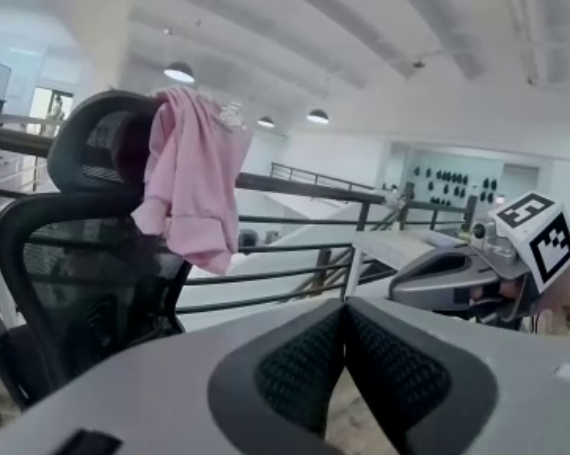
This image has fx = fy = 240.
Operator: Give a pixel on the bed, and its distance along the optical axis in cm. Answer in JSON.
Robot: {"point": null, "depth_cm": null}
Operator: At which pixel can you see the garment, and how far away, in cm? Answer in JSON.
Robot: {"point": [193, 173], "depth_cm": 33}
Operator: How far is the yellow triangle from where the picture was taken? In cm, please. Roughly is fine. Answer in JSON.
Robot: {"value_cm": null}
